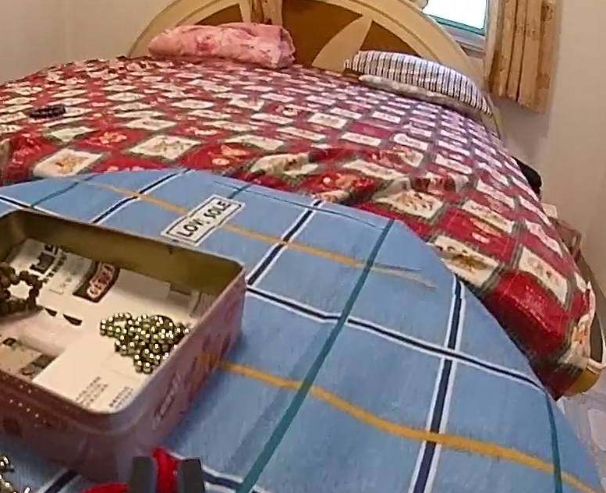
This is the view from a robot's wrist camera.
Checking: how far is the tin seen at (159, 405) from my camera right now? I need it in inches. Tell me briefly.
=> It's about 7.8 in away.
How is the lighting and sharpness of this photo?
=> Fairly bright, but slightly soft
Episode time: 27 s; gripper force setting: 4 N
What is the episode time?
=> The episode time is 27 s.
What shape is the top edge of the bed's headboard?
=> The top edge of the headboard is a curved arch.
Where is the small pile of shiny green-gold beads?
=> The beads are inside the open tin, on top of some printed paper.
